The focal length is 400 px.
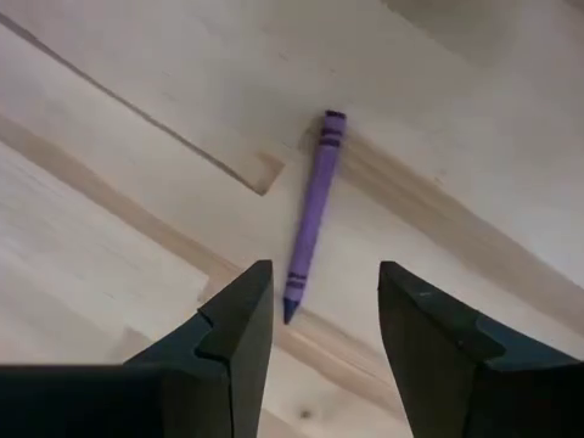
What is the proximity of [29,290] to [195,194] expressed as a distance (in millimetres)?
95

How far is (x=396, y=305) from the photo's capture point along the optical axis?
9.0 cm

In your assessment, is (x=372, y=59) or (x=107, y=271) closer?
(x=372, y=59)

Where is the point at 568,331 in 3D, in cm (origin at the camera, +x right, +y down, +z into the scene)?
(12.0, 4.9, 16.9)

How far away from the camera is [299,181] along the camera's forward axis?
16.4 centimetres

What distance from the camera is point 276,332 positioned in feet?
0.591

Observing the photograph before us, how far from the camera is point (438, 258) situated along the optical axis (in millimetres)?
166

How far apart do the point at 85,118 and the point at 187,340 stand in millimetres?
137

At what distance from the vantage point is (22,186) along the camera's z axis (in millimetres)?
174

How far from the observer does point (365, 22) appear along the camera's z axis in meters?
0.148

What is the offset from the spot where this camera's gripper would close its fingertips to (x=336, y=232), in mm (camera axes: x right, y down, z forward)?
(7, -12, 58)

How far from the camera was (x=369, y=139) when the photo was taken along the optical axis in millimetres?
158

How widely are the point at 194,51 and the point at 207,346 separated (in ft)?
0.423

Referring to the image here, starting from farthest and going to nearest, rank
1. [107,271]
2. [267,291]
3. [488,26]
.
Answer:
[107,271], [488,26], [267,291]

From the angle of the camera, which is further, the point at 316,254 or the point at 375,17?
the point at 316,254

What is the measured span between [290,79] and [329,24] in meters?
0.025

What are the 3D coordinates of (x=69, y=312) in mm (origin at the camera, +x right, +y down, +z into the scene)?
(-105, 44, 186)

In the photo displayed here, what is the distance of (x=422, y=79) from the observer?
15.1cm

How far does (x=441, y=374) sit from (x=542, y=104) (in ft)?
0.417

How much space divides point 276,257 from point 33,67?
0.128m

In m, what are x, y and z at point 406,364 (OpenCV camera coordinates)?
(0.025, 0.032, 0.085)

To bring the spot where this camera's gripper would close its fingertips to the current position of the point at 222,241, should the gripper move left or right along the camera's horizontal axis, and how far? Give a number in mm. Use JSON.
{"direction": "left", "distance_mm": 42}

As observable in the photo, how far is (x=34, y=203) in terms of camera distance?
0.574 feet

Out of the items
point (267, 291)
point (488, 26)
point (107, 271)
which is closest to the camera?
point (267, 291)

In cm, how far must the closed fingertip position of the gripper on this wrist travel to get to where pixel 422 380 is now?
3.7

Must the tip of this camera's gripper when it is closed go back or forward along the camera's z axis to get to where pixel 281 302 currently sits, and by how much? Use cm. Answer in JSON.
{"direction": "forward", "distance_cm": 6.7}
